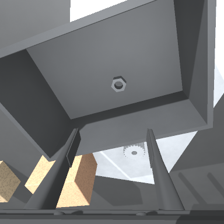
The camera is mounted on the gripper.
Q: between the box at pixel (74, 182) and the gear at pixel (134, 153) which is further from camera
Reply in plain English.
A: Checking the box at pixel (74, 182) against the gear at pixel (134, 153), the farther from the camera turns out to be the gear.
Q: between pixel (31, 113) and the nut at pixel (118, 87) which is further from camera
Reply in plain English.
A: Checking pixel (31, 113) against the nut at pixel (118, 87), the farther from the camera turns out to be the nut at pixel (118, 87).
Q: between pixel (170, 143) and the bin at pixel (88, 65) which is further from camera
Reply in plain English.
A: Checking pixel (170, 143) against the bin at pixel (88, 65), the farther from the camera turns out to be pixel (170, 143).
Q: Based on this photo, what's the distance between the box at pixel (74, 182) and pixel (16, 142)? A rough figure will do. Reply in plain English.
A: The real-world distance between the box at pixel (74, 182) and pixel (16, 142) is approximately 17 cm.
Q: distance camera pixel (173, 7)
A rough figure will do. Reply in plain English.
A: Pixel (173, 7) appears at a camera distance of 16 cm.
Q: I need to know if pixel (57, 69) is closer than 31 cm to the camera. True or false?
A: true
